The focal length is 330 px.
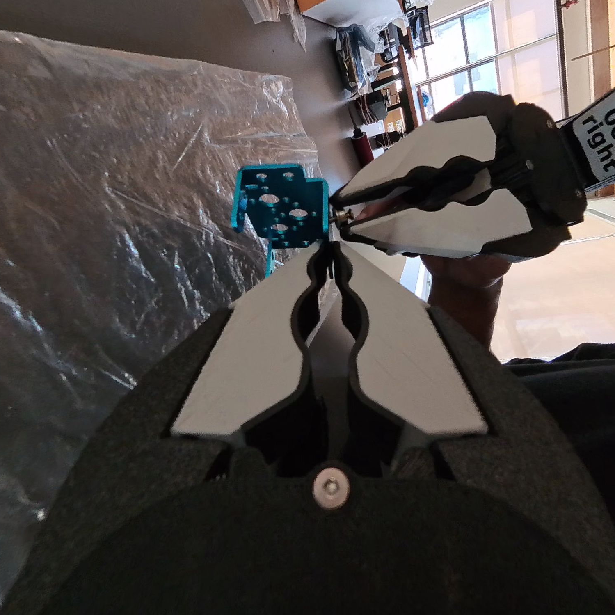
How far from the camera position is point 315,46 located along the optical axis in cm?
32.8

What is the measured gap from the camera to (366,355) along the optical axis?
8.0cm

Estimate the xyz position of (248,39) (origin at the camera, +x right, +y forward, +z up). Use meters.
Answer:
(-0.038, 0.209, 0.181)

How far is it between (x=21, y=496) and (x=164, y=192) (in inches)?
4.08

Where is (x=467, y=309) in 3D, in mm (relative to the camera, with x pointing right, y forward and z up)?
(142, 280, 0)

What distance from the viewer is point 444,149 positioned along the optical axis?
0.453ft

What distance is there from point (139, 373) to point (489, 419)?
0.356ft

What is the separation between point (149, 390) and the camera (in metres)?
0.077

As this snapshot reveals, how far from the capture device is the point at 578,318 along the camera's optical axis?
2515 mm

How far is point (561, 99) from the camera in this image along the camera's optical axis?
4329mm

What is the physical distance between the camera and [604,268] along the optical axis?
2938mm

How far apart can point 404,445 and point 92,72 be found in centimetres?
15.1

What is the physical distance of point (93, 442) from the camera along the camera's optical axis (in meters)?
0.069

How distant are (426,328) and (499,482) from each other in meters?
0.038

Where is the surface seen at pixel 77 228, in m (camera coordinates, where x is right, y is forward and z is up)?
(-0.070, 0.107, 0.025)

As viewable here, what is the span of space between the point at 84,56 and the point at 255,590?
0.155m

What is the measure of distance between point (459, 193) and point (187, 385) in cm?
16.6

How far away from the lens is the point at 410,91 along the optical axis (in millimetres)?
1913
